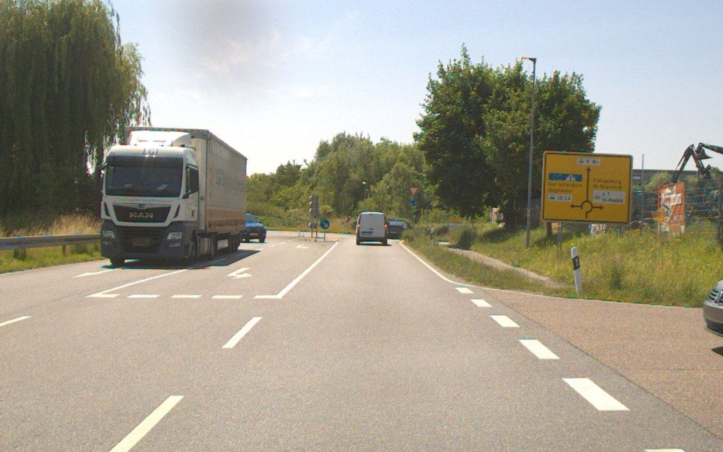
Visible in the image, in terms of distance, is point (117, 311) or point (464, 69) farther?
point (464, 69)

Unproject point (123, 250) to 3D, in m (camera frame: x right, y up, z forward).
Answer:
(-6.91, -0.67, 27.87)

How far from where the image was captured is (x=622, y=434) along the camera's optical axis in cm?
677

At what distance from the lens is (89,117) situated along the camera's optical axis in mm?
53135

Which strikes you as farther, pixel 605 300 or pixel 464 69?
pixel 464 69

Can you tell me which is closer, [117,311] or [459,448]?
[459,448]

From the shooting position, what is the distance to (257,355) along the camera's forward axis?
10.6 metres

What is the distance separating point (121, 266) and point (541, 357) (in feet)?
63.2

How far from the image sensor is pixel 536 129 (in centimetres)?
4323

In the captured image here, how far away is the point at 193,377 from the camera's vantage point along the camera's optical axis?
895 cm

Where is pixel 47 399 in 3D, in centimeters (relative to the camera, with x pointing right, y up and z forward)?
(-253, -134, 776)

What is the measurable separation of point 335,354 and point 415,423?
357 cm

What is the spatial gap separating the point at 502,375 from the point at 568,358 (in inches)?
56.5

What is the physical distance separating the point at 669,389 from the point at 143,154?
2205cm

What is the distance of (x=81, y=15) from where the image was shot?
5084 cm

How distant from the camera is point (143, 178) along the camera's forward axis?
98.6 ft

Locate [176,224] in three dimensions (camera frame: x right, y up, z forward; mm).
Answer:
(-5387, 53, 27925)

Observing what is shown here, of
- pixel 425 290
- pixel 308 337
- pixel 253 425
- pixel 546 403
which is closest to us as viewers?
pixel 253 425

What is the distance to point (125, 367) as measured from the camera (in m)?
9.61

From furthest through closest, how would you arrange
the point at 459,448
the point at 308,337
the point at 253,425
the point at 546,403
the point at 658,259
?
the point at 658,259
the point at 308,337
the point at 546,403
the point at 253,425
the point at 459,448

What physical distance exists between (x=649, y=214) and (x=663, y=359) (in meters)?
22.5

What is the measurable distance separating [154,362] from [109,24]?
45.4m

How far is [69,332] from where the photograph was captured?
40.1ft
